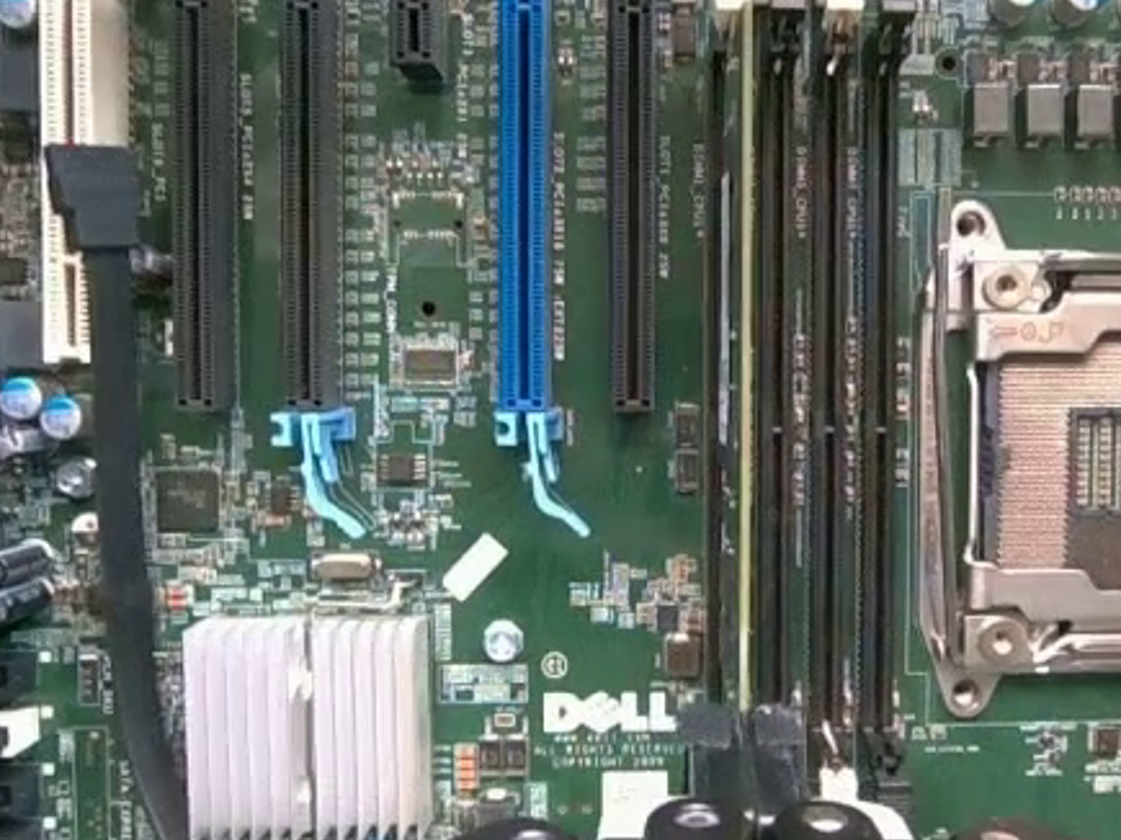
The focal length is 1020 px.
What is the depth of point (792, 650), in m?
0.200
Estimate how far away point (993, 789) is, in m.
0.206
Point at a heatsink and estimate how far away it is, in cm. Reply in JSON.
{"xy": [307, 712], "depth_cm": 19.3}
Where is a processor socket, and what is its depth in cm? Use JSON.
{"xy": [1104, 459], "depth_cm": 20.3}
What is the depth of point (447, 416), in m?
0.200
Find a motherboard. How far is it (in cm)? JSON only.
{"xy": [720, 210], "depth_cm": 19.9}
